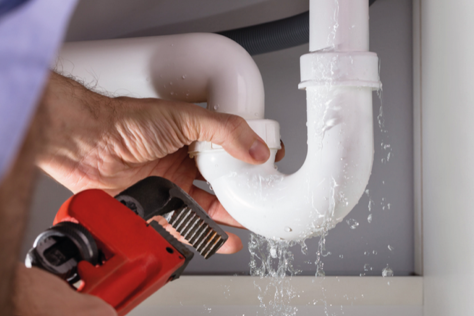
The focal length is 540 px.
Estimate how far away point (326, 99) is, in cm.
31.9
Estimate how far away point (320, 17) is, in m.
0.32
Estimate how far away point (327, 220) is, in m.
0.33
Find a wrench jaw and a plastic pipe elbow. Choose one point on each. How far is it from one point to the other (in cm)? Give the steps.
Wrench jaw: at (175, 212), depth ≈ 32.0 cm
Plastic pipe elbow: at (171, 70), depth ≈ 35.9 cm
Offset in the image plane ≈ 9.1 cm
Depth offset = 35.9 - 32.0 = 3.9 cm
Total distance = √(offset in the image plane² + depth offset²) = √(9.1² + 3.9²) = 9.9 cm
